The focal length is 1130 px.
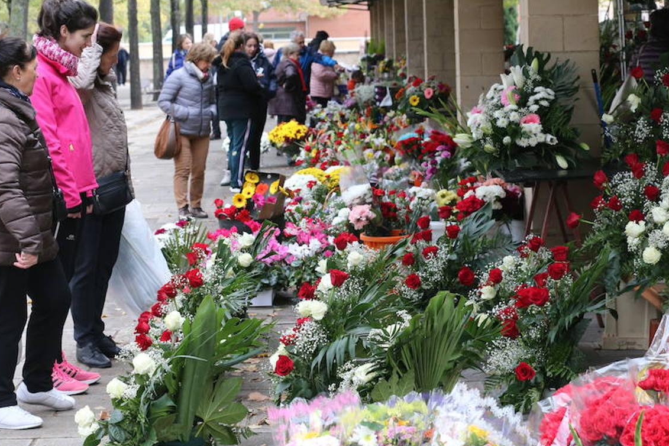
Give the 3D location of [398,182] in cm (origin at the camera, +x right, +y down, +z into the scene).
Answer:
(53, -33, 927)

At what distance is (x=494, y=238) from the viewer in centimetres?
635

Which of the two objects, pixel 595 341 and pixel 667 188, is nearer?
pixel 667 188

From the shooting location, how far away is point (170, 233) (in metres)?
7.75

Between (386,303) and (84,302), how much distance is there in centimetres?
192

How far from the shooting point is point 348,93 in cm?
1843

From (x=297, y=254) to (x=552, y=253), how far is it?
2.82 m

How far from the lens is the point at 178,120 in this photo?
436 inches

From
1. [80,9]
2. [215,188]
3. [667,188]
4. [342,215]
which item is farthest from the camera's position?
[215,188]

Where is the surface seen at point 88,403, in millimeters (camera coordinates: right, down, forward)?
(-1281, 938, 5874)

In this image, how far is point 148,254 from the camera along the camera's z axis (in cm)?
668

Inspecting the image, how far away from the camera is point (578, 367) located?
508 centimetres

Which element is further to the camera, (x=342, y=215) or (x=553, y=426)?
(x=342, y=215)

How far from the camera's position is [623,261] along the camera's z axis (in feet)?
16.7

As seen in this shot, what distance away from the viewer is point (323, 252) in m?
7.74

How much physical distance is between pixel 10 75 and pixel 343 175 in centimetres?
439

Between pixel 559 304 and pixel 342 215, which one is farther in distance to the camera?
pixel 342 215

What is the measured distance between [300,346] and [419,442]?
1.45m

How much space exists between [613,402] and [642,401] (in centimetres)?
10

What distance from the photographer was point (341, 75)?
22392 mm

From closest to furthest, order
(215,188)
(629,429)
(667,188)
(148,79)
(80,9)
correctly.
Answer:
(629,429), (667,188), (80,9), (215,188), (148,79)

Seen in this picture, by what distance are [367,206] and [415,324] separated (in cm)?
300

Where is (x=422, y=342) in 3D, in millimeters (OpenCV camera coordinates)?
(359, 492, 4654)
